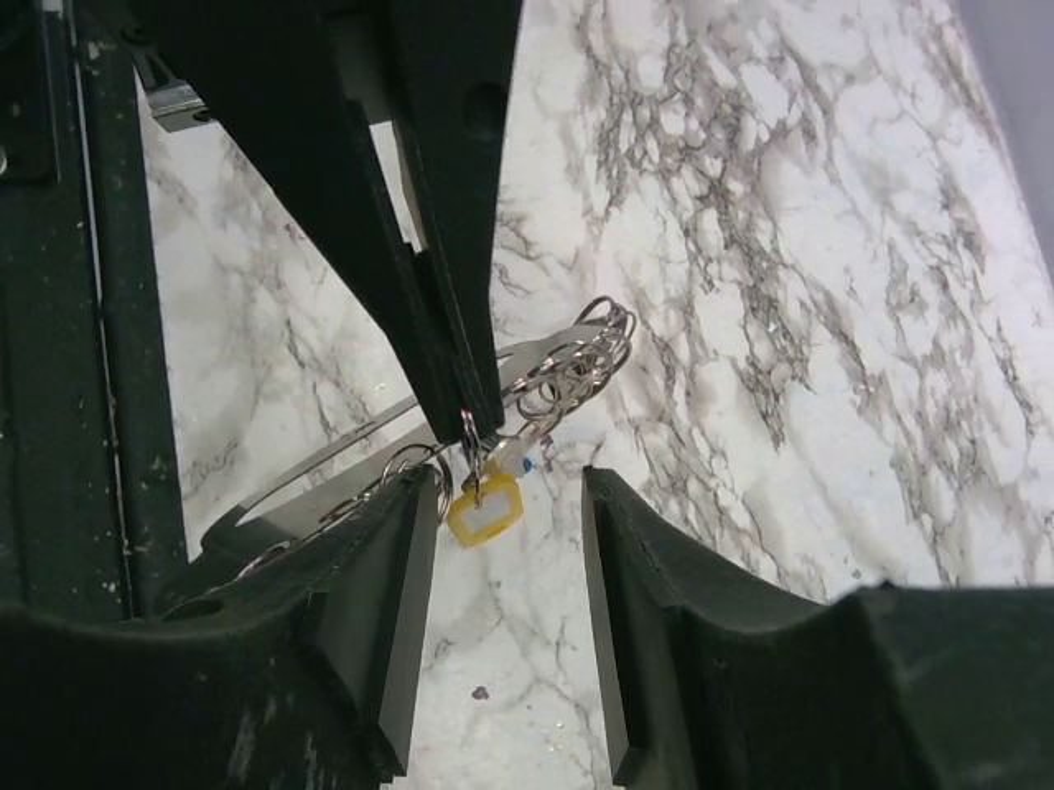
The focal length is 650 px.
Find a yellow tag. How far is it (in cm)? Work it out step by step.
Position in the image: (473, 525)
Opposite edges: (453, 531), (518, 485)
Size in the image = √((518 - 453)² + (531 - 485)²) = 80 px
Real size ≈ 2.2 cm
Distance = focal length × real size / size in the image = 650 × 2.2 / 80 = 17.9 cm
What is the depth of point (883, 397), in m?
0.49
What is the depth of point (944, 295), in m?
0.53
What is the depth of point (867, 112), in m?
0.55
